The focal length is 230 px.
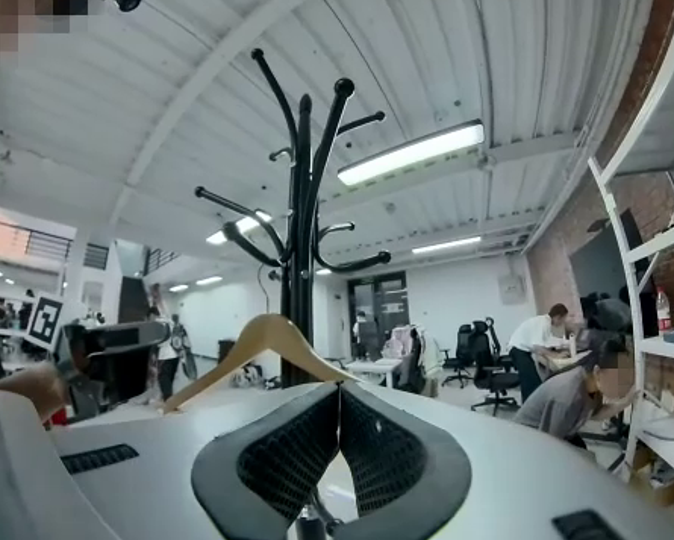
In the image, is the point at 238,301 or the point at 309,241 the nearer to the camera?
the point at 309,241

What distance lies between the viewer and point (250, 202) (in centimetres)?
291.4

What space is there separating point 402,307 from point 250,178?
3.743 meters

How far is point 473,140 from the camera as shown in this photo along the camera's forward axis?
1.403m

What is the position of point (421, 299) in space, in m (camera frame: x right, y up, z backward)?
(1.874, -0.651, -4.851)

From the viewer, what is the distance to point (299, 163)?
369mm

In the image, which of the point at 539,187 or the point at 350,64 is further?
the point at 539,187

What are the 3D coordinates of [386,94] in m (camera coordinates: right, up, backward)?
(0.385, 1.342, -1.484)

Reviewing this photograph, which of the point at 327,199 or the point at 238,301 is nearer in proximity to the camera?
the point at 327,199

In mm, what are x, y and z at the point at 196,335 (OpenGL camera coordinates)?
(-3625, -1697, -5201)

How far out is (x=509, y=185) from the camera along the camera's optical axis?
8.520ft

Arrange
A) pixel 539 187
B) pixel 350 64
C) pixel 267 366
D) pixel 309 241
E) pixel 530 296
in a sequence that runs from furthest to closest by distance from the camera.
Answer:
1. pixel 267 366
2. pixel 530 296
3. pixel 539 187
4. pixel 350 64
5. pixel 309 241

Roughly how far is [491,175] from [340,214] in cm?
205.6

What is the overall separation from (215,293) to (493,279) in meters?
6.238

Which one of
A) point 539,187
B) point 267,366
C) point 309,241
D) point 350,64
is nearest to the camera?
point 309,241

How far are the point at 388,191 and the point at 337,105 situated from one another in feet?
8.134

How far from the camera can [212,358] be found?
478.4 cm

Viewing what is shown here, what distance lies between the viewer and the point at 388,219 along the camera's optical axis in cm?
365.4

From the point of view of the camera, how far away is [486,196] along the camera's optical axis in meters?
2.894

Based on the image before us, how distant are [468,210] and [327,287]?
3.119m

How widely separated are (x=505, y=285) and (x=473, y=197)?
2.273 metres

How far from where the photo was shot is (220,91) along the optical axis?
4.408ft

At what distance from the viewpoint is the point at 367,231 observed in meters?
4.108
